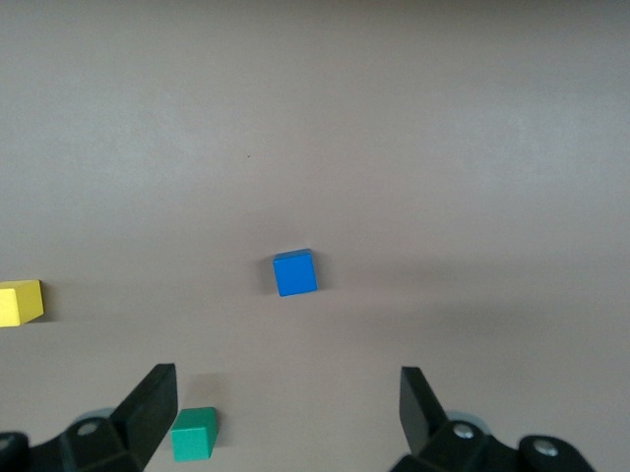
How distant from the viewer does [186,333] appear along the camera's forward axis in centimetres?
54.5

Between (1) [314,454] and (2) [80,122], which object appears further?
(1) [314,454]

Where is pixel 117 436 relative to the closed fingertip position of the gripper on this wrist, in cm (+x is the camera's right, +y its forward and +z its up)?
(-4.7, -5.4, 0.2)

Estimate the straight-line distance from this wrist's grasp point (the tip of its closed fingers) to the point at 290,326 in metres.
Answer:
0.396

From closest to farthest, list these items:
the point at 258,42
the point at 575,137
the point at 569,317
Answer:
the point at 258,42 < the point at 575,137 < the point at 569,317

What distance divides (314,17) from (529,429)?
68.9 centimetres

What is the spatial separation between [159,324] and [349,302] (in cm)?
27.4

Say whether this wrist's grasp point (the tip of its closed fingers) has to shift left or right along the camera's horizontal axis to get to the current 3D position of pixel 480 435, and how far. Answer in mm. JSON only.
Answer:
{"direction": "right", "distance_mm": 55}

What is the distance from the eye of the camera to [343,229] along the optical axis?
538mm

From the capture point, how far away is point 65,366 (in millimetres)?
542

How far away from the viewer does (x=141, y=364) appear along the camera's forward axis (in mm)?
548

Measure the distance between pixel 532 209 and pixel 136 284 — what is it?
1.888 feet

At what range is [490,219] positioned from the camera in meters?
0.547

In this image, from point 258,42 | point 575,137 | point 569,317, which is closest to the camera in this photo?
point 258,42

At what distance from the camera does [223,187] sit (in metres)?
0.521

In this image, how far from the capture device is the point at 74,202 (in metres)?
0.513

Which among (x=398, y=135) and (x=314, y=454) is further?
(x=314, y=454)

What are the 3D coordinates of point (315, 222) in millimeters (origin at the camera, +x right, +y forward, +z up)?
(-3, 534, 21)

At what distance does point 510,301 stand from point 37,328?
684 mm

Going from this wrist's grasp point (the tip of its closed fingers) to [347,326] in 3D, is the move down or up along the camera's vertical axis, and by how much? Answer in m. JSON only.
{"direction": "down", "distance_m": 0.071}

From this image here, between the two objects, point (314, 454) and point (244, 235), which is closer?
point (244, 235)

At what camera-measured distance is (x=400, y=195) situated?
21.07 inches

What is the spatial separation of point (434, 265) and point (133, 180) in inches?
17.21

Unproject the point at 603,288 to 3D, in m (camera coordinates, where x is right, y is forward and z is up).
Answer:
(0.433, 0.570, -0.077)

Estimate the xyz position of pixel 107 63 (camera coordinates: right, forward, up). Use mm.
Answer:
(-274, 493, 228)

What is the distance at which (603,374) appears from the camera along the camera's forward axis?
588mm

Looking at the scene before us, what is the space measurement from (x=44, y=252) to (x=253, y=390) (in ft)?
1.154
